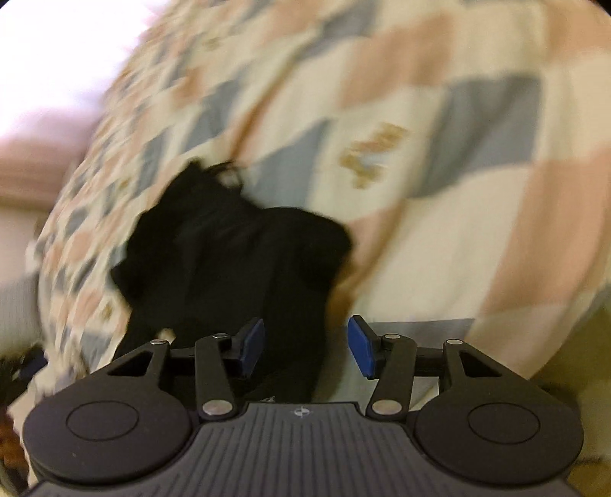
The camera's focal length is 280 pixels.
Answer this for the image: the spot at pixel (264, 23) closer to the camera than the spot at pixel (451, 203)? no
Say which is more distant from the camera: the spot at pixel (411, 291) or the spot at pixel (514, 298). spot at pixel (411, 291)
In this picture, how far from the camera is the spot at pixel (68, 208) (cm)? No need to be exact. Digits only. 86
